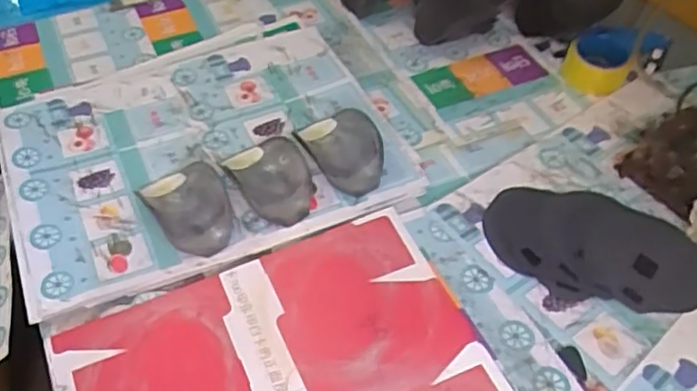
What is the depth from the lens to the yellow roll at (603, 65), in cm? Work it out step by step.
Opposite edges: (560, 64), (634, 64)
Real size across the view ~ 11.9 cm
Size in pixels = 634 - 560 = 74 px
Focal length ~ 640 px
Distance from the camera = focal length * real size / size in pixels = 640 * 11.9 / 74 = 102.9 cm
